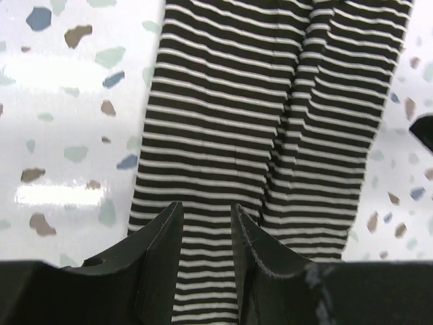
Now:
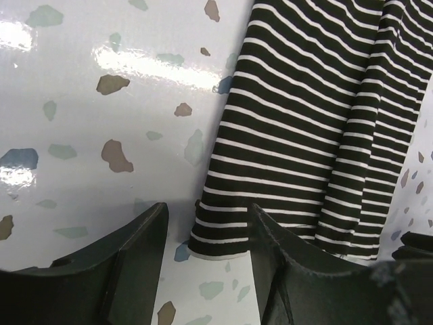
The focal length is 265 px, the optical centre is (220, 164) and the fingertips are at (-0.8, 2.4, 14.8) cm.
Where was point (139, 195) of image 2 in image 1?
[63, 251]
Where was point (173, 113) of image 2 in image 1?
[84, 188]
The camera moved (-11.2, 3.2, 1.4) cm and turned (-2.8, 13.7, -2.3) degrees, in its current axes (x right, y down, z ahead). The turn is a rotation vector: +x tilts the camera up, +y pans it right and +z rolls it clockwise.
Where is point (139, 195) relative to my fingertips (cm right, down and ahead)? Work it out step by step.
In image 1: (63, 251)
Lens distortion: small
Without the rotation = (63, 251) rotated by (2.8, -13.7, 2.3) degrees = (-39, 244)
Shift in x = -39 − 139 = -178 px
Pixels from centre = -39 − 220 = -259 px
Depth = (focal length × move right − pixels from centre × move ahead) ÷ shift = (265 × (-11.2) − (-259) × 1.4) ÷ (-178) = (-2968 − (-362.6)) ÷ (-178) = -2605.4 ÷ (-178) = 14.6 cm
Right of the camera = (x − centre x) × depth ÷ focal length = (139 − 220) × 14.6 ÷ 265 = -4.5 cm
Down from the camera = (y − centre y) × depth ÷ focal length = (195 − 164) × 14.6 ÷ 265 = 1.7 cm
Offset = (right, down, depth) − fingertips = (-4.5, 1.7, 14.6) − (-0.8, 2.4, 14.8) = (-3.7, -0.7, -0.2) cm
Between the fingers? maybe
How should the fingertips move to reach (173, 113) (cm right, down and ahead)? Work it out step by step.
In image 1: (84, 188)
Lens distortion: small
Without the rotation = (84, 188) rotated by (2.8, -13.7, 2.3) degrees = (-9, 170)
Shift in x = -9 − 173 = -182 px
Pixels from centre = -9 − 220 = -229 px
Depth = (focal length × move right − pixels from centre × move ahead) ÷ shift = (265 × (-11.2) − (-229) × 1.4) ÷ (-182) = (-2968 − (-320.6)) ÷ (-182) = -2647.4 ÷ (-182) = 14.5 cm
Right of the camera = (x − centre x) × depth ÷ focal length = (173 − 220) × 14.5 ÷ 265 = -2.6 cm
Down from the camera = (y − centre y) × depth ÷ focal length = (113 − 164) × 14.5 ÷ 265 = -2.8 cm
Offset = (right, down, depth) − fingertips = (-2.6, -2.8, 14.5) − (-0.8, 2.4, 14.8) = (-1.8, -5.2, -0.3) cm
Between the fingers? no
